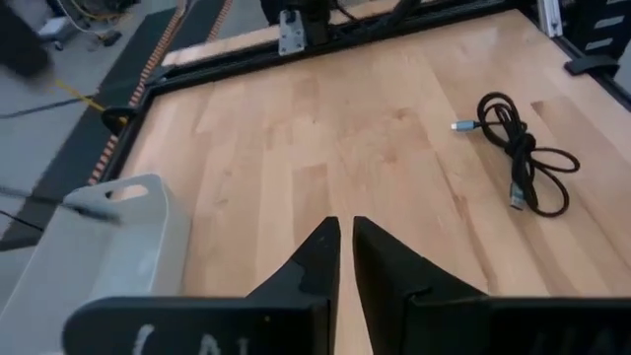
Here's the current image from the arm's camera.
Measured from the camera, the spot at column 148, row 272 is 39.0cm away.
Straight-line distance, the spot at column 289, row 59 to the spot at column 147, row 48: 304.8cm.
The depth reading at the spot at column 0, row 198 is 204.8cm.
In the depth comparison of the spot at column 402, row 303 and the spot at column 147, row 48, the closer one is the spot at column 402, row 303.
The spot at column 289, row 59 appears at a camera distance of 62.3cm.
